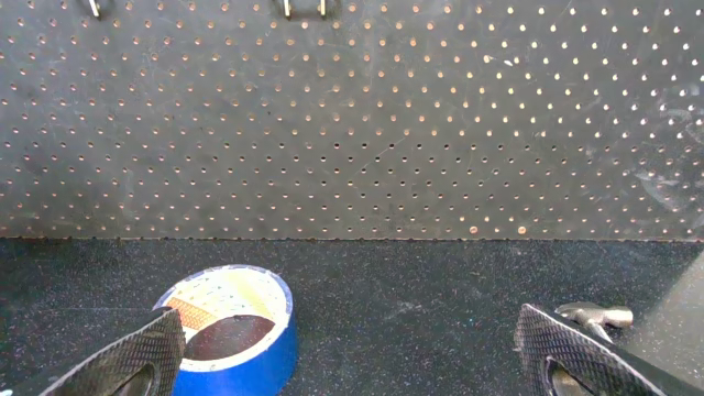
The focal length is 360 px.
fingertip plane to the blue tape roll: 67 mm
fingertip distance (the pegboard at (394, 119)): 253 mm
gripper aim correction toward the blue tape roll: Left by 58 mm / down by 121 mm
